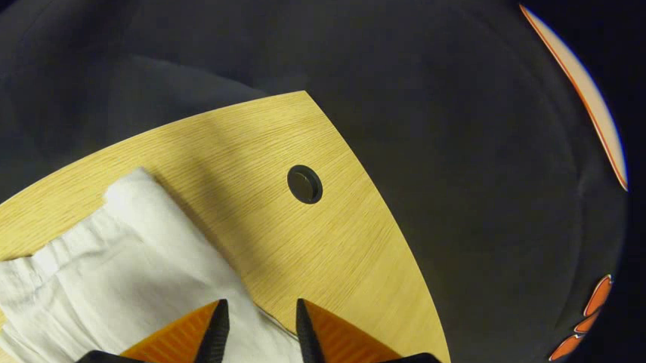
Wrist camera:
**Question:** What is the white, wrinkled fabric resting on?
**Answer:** A light wooden tabletop

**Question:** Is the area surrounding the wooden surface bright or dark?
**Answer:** Dark, nearly black

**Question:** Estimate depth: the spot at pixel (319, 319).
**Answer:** That's 4.3in.

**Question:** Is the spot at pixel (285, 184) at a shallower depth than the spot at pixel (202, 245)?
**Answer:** nope

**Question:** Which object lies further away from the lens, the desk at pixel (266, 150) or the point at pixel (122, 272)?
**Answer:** The desk is further away.

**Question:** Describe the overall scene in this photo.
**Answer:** A wide-angle view looks down on a light wooden tabletop with a rounded outline, a corner and a dark round hole. A crumpled white cloth lies on it at the lower left, and two orange and black gripper fingers reach in from the bottom edge. The surroundings are mostly black, with a pale, orange-edged shape and some small orange shapes at the right.

